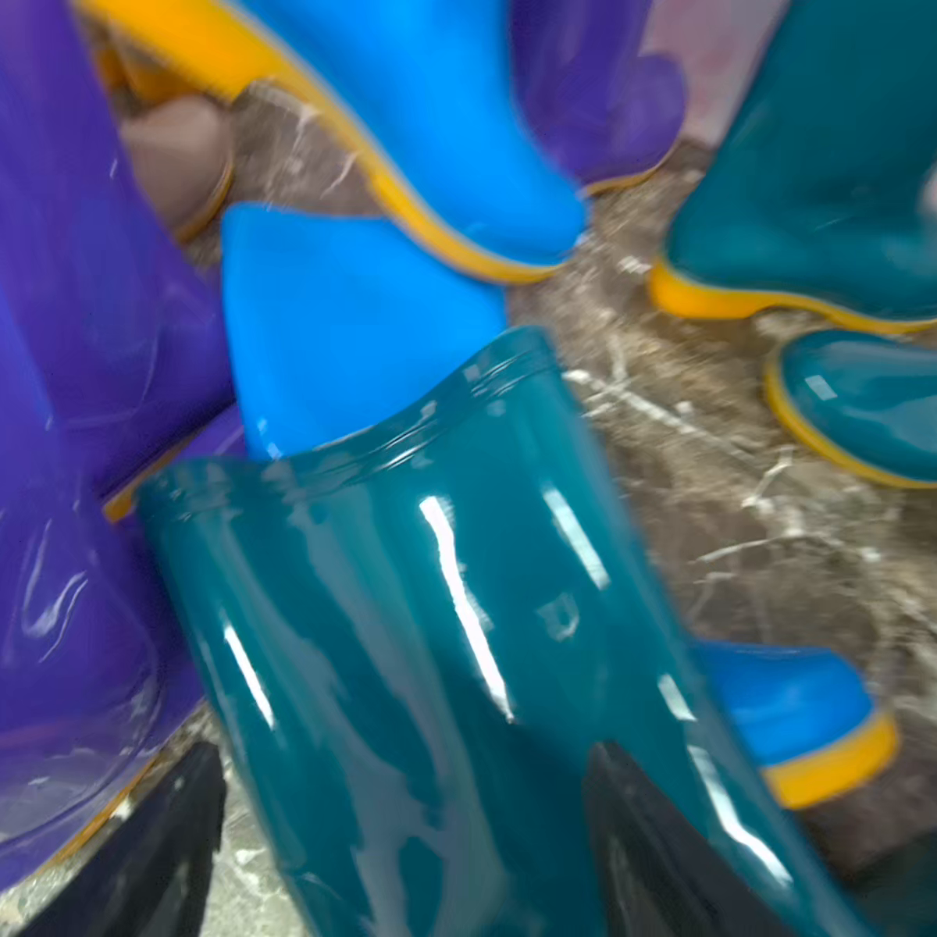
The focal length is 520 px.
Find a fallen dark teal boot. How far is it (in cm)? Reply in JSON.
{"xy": [428, 649], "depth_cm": 17.8}
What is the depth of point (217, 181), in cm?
38.2
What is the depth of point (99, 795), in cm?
19.0
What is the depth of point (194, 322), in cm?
25.4
